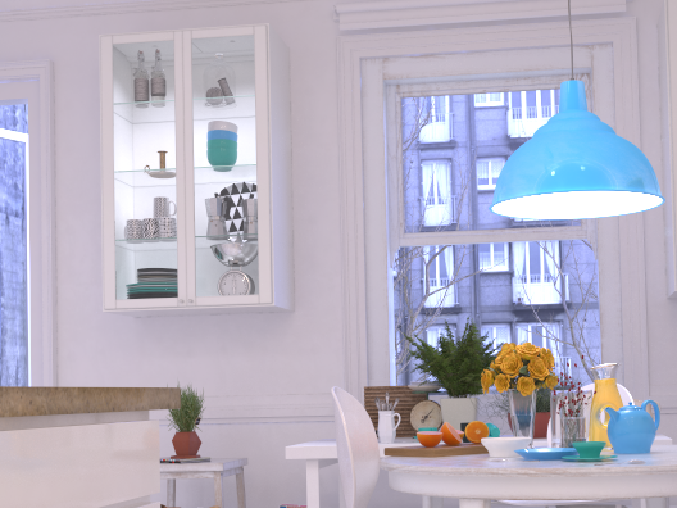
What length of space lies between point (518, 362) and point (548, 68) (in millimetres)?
2481

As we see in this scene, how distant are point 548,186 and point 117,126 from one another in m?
2.66

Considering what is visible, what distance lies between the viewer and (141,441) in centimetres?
221

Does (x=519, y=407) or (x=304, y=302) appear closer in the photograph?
(x=519, y=407)

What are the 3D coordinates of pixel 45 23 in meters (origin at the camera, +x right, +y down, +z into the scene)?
(-1.49, -1.17, 6.05)

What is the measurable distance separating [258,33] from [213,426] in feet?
6.22

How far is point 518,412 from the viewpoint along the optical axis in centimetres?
346

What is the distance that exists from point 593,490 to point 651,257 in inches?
111

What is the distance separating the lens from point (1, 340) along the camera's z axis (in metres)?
6.81

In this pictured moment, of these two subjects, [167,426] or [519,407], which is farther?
[167,426]

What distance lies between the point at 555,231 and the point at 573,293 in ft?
10.5

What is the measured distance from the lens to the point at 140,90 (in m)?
5.47

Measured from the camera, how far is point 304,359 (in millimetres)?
5575

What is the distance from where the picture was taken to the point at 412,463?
9.87 feet

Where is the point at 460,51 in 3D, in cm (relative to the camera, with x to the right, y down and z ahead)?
(60, -98, 562)

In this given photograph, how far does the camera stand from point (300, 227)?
5.66m

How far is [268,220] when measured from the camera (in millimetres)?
5277

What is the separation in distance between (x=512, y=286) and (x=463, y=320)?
18.0 inches

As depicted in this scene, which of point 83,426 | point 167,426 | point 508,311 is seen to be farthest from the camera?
point 508,311

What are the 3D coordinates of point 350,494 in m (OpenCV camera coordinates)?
(0.03, 0.66, 3.08)

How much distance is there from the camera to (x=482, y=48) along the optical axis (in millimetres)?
5583

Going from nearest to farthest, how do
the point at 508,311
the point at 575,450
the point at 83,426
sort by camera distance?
the point at 83,426, the point at 575,450, the point at 508,311

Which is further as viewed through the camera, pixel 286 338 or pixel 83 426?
pixel 286 338
